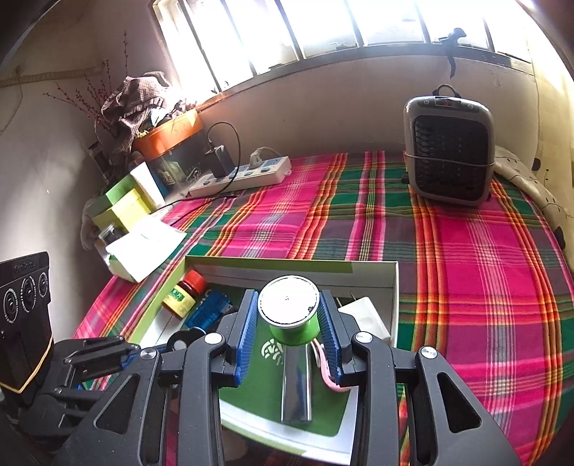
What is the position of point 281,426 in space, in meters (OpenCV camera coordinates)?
(-0.003, 0.137, 0.119)

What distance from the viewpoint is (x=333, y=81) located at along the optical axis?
370mm

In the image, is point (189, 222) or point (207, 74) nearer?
point (189, 222)

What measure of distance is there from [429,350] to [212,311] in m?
0.197

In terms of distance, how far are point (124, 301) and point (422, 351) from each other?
1.354ft

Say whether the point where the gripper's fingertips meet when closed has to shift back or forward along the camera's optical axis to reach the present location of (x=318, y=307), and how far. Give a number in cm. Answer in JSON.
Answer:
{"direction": "back", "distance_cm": 1.8}

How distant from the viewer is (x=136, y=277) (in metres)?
0.293

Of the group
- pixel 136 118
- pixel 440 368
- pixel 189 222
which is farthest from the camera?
pixel 136 118

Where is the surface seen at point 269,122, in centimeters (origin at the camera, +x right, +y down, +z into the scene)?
(-4.2, -30.9, 51.8)

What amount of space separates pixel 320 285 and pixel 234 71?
604 millimetres

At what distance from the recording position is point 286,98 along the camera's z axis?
45.2 centimetres

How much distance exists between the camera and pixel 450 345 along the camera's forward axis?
0.121m

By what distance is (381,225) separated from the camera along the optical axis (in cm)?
24.4

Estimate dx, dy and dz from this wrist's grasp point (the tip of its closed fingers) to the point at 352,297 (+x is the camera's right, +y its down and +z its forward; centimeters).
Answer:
(5.8, 1.4, 5.5)

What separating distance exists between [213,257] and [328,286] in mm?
130

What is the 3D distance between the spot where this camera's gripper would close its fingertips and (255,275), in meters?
0.101

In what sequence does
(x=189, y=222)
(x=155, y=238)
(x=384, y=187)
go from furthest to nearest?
(x=189, y=222) → (x=155, y=238) → (x=384, y=187)

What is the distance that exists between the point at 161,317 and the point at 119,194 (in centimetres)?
51.9

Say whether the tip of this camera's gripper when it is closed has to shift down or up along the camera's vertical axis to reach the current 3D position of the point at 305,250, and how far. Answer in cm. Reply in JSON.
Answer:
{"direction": "up", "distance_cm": 2.6}

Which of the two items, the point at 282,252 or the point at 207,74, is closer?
the point at 282,252

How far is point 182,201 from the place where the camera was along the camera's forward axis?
0.549 metres

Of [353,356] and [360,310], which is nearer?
[353,356]

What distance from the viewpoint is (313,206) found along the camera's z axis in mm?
318

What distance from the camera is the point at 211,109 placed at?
1.878ft

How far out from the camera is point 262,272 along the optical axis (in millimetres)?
220

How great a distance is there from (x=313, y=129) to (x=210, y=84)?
37.3cm

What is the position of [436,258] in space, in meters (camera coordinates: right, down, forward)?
(0.151, 0.018, 0.183)
